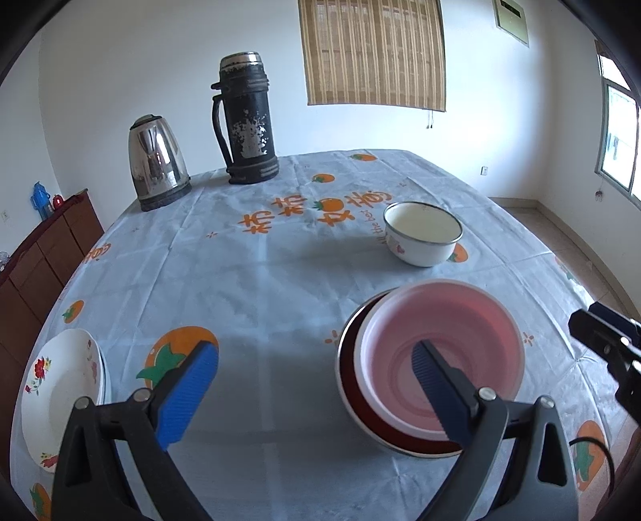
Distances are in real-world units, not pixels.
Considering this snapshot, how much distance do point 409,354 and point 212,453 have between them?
177mm

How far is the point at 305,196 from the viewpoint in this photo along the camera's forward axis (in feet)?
1.515

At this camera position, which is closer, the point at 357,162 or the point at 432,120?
the point at 357,162

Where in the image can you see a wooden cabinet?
(40, 257)

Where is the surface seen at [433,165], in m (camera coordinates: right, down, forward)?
(0.364, -0.330, 0.627)

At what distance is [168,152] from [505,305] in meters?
0.747

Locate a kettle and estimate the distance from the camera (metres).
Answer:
[157,162], 0.479 metres

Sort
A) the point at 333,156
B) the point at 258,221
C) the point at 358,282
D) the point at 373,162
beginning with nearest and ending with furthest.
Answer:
1. the point at 358,282
2. the point at 258,221
3. the point at 373,162
4. the point at 333,156

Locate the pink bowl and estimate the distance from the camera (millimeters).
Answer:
(482, 338), 149 millimeters

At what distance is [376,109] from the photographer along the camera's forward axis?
1546mm

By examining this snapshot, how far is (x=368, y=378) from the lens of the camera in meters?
0.134

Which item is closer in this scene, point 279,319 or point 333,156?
point 279,319

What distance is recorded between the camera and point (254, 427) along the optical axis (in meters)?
0.162

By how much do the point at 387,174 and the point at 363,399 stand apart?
21.75 inches

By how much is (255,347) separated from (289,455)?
106 mm

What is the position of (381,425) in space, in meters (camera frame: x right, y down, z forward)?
(0.036, 0.079, 0.108)

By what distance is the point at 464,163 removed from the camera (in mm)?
1867

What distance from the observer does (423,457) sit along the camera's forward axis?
0.089m

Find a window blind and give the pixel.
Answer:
[373, 52]

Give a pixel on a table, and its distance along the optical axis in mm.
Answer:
(281, 281), 286 mm

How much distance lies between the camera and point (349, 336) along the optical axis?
0.156m

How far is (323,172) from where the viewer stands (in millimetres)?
574
